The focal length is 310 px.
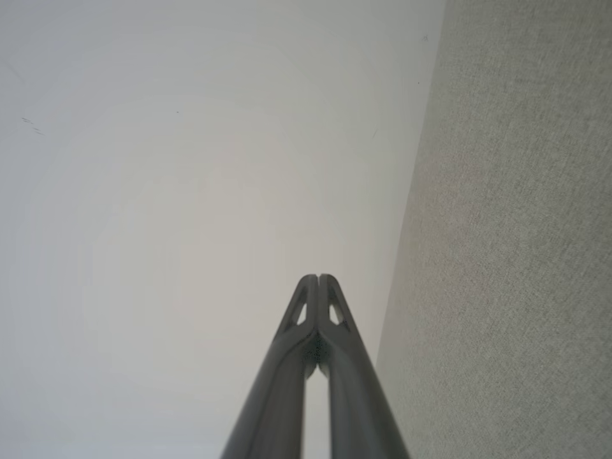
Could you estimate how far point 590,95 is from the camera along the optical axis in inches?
5.16

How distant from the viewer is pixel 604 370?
0.125 metres

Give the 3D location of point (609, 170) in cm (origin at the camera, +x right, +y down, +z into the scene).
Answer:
(12.6, -2.4, 12.3)

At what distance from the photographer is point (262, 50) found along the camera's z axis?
0.480 metres

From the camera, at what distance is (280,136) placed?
0.528m

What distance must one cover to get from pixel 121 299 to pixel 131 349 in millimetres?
120

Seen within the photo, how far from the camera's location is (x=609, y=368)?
12.2 cm

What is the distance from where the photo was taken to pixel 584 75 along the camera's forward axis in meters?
0.134

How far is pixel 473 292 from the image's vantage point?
0.729 feet

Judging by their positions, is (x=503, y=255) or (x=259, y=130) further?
(x=259, y=130)

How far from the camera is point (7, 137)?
1.541ft

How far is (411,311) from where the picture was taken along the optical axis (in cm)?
34.7

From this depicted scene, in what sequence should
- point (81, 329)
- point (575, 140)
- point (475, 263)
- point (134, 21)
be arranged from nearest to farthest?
point (575, 140) → point (475, 263) → point (134, 21) → point (81, 329)

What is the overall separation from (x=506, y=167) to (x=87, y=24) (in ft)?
1.779

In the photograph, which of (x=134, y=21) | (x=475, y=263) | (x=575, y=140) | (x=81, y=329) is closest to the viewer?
(x=575, y=140)

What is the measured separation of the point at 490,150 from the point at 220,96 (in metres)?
0.415

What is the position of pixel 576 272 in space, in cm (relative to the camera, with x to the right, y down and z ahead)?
(12.4, 2.0, 13.8)

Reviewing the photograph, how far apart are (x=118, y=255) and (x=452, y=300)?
550 millimetres

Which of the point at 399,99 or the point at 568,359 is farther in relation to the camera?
the point at 399,99

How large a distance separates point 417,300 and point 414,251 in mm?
54

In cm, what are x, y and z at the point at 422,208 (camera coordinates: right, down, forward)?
(12.2, -2.2, 32.8)

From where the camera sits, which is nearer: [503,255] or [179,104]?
[503,255]

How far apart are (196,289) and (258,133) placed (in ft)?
1.042
